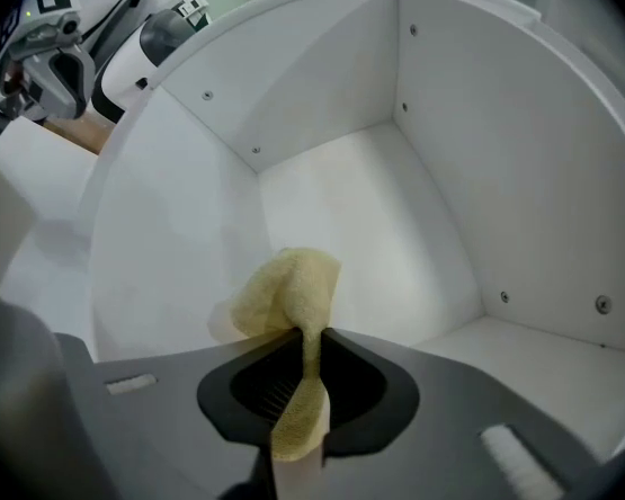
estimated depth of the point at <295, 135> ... 0.270 metres.
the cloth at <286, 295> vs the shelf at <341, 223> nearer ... The cloth.
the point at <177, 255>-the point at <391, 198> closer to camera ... The point at <177, 255>.
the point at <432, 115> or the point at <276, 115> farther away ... The point at <276, 115>.
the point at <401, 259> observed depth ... 0.235 metres.
